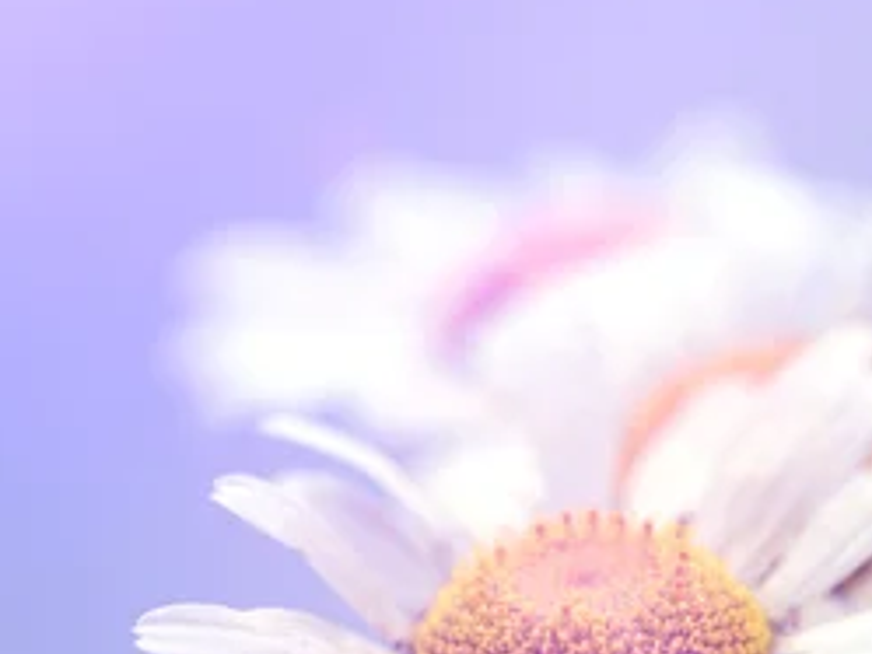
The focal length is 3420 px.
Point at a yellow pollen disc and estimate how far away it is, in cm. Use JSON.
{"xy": [590, 631], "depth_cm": 16.5}
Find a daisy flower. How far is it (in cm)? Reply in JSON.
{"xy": [628, 624], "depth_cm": 16.6}
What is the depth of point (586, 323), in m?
0.206
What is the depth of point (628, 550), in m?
0.175
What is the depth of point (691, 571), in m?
0.172
